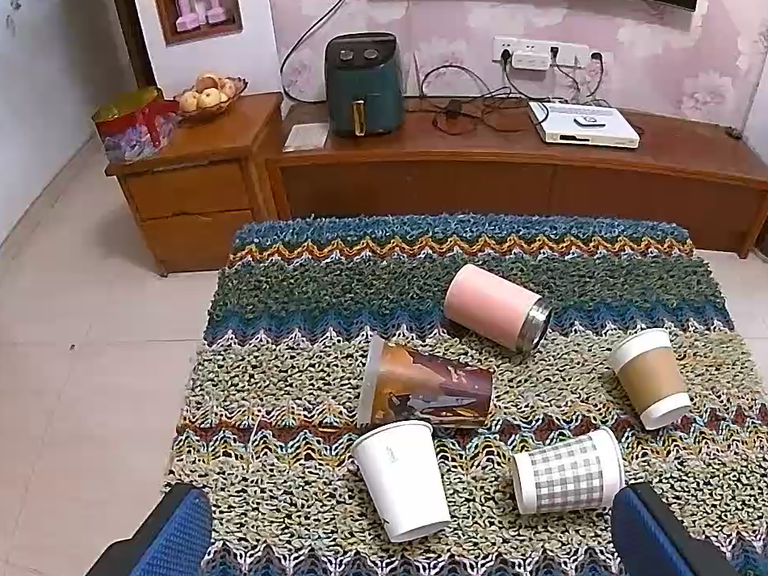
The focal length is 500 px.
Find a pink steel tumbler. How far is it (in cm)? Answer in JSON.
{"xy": [496, 307], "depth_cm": 49.6}
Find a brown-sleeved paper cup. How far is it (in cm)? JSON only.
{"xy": [649, 378], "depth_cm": 43.5}
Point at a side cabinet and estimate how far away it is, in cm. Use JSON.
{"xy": [195, 188], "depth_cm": 131.8}
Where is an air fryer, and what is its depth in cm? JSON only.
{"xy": [365, 85], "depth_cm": 126.2}
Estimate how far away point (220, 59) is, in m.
1.36
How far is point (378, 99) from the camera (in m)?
1.31
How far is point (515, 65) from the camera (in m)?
1.46
